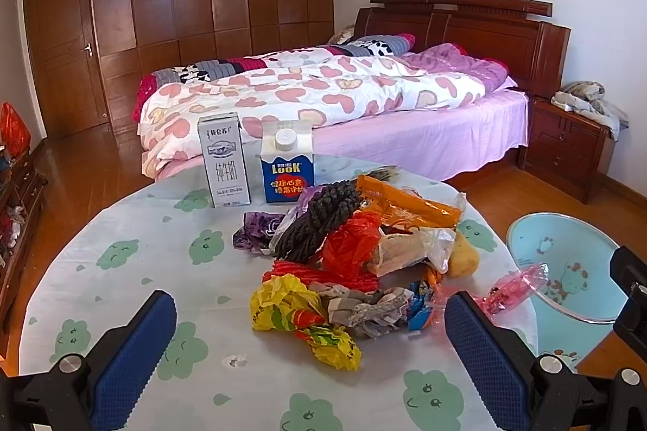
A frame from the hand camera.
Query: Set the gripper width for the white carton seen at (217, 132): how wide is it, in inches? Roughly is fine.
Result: approximately 2 in
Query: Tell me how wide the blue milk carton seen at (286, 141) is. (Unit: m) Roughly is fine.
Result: approximately 0.07 m
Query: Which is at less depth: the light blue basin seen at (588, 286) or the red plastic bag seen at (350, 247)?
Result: the red plastic bag
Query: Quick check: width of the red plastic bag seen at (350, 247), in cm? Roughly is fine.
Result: approximately 4 cm
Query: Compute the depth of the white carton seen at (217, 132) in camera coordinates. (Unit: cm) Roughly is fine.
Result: approximately 42 cm
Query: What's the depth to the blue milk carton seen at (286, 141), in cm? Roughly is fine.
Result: approximately 44 cm
